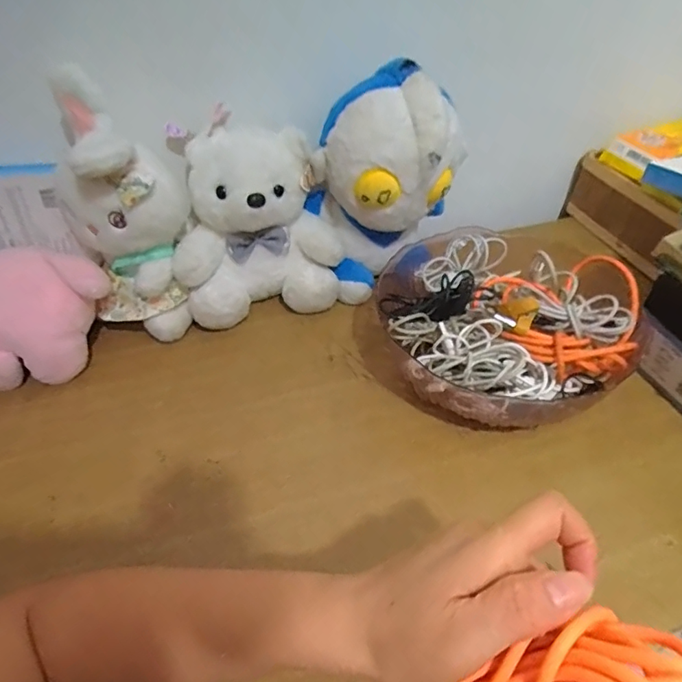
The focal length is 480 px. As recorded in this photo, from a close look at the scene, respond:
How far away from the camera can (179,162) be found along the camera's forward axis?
20.19 inches

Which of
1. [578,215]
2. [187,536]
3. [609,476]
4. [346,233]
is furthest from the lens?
[578,215]

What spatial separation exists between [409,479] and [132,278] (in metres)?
0.351

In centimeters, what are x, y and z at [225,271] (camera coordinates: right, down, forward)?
(-12.7, -7.7, 53.1)

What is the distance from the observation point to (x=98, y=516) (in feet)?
1.354

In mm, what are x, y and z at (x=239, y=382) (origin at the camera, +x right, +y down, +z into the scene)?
(-106, 43, 505)

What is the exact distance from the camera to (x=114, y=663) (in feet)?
0.880

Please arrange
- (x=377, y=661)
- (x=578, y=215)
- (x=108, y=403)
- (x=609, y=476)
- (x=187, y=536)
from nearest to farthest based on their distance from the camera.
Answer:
(x=377, y=661) < (x=187, y=536) < (x=609, y=476) < (x=108, y=403) < (x=578, y=215)

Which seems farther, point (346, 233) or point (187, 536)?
point (346, 233)

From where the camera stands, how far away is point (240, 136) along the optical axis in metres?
0.483

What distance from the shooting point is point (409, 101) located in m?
0.458

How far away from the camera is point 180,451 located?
0.456 m

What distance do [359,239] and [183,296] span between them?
209 mm

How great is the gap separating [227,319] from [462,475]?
300 millimetres

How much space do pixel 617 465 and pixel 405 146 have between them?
0.356 metres

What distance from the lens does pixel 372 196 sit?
1.595ft

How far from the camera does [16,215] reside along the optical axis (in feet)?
1.586

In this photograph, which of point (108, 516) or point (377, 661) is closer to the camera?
point (377, 661)

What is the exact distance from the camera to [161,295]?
51.5cm

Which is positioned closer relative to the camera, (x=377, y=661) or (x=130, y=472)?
(x=377, y=661)

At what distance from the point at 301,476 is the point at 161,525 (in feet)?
0.405

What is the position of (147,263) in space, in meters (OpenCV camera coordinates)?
(-0.197, -0.079, 0.493)

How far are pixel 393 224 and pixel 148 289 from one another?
0.270 meters
